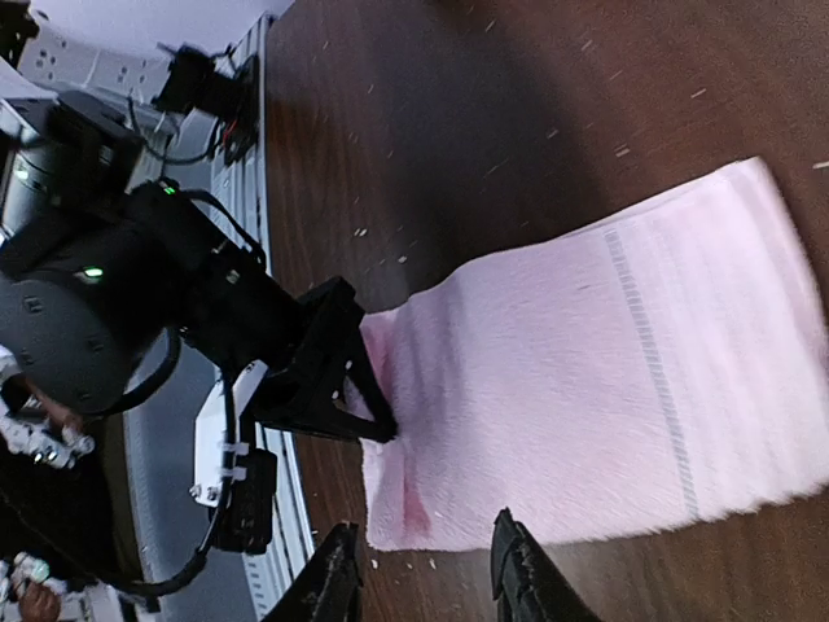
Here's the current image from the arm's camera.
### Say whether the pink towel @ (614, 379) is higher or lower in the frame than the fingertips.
higher

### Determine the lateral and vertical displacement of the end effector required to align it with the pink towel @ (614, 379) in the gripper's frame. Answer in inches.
right 3.9 in; down 1.2 in

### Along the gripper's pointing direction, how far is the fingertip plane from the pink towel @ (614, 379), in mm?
117 mm

